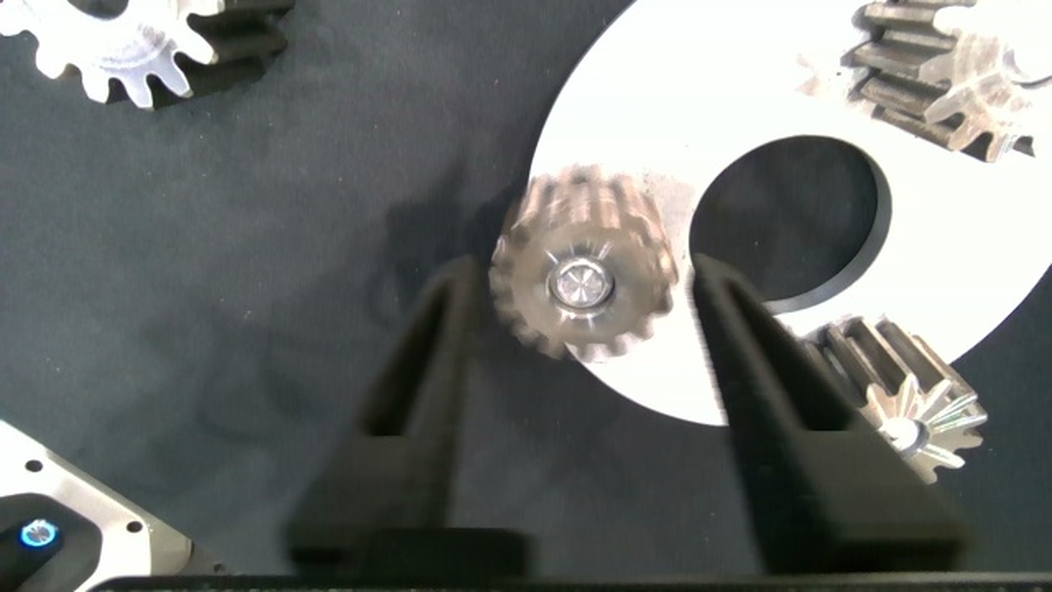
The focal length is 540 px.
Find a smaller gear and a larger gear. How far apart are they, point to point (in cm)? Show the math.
Smaller gear: at (584, 282), depth ≈ 10.8 cm
Larger gear: at (138, 48), depth ≈ 10.2 cm
Offset across the image ≈ 9.7 cm
Depth offset = 10.8 - 10.2 = 0.6 cm
Straight-line distance = √(offset across the image² + depth offset²) = √(9.7² + 0.6²) = 9.7 cm
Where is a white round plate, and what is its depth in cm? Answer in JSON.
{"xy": [658, 99], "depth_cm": 12.4}
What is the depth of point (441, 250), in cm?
15.5
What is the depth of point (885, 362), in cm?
13.5
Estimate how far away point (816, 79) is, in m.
0.12
